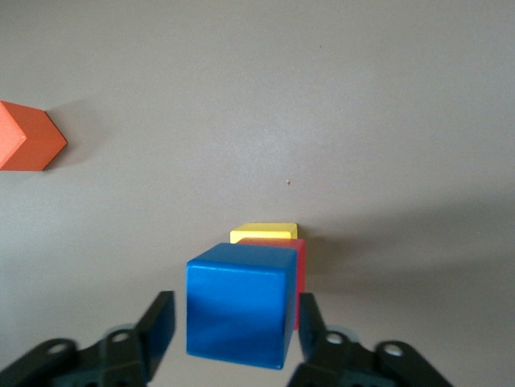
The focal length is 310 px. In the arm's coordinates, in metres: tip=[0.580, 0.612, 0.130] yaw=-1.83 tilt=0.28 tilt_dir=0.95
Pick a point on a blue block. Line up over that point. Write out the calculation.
Blue block: at (240, 303)
Spot straight below the gripper: (239, 308)
Gap right in the image: about 0.008 m
Gap up in the image: about 0.010 m
Image right, in the arm's axes = (cos(yaw), sin(yaw)) = (cos(-1.83), sin(-1.83)) = (-0.256, -0.967)
Image up, in the arm's axes = (-sin(yaw), cos(yaw)) = (0.967, -0.256)
Move = gap right * image right + gap up * image up = 0.008 * (-0.256, -0.967) + 0.010 * (0.967, -0.256) = (0.008, -0.010) m
Goal = tip + move = (0.580, 0.612) + (0.008, -0.010) = (0.588, 0.602) m
Length of the move = sqrt(0.008^2 + (-0.010)^2) = 0.013 m
Lined up already (within 0.02 m)? 0.013 < 0.02, so yes
